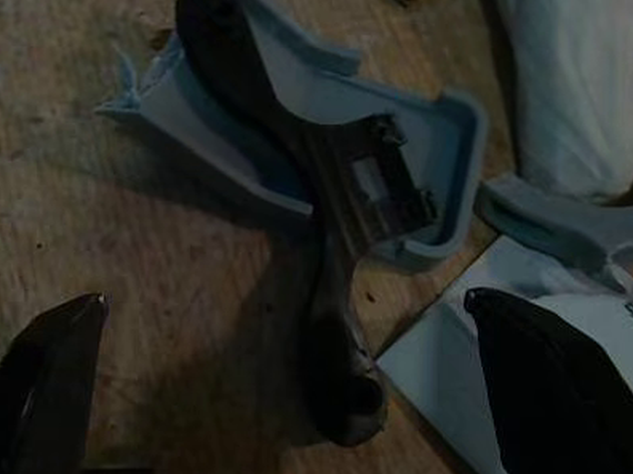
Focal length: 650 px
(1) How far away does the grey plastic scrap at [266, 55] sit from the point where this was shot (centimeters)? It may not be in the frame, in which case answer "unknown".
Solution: 16.0 cm.
